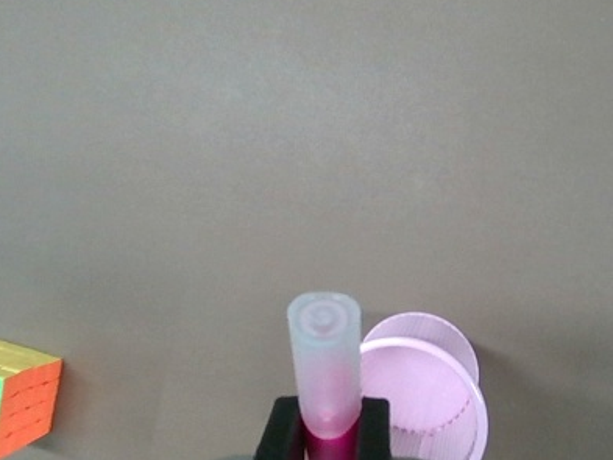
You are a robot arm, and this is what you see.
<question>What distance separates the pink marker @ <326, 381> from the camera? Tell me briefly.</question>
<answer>Looks like 5 inches.</answer>
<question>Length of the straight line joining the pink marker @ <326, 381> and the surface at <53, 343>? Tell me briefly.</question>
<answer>Estimated: 15 inches.</answer>
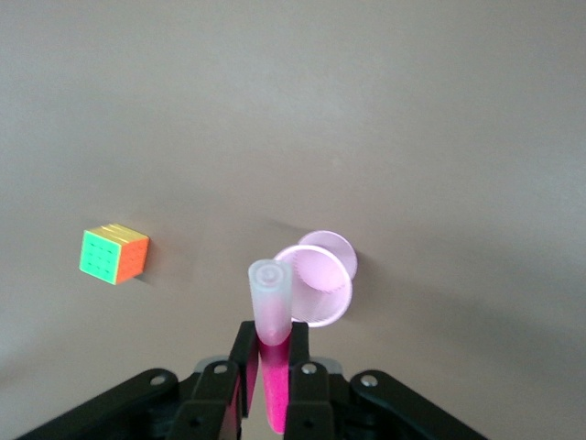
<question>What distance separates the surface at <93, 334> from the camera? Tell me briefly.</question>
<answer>Looks like 23 inches.</answer>
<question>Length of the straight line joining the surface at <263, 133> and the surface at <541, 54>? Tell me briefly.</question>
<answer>Estimated: 12 inches.</answer>
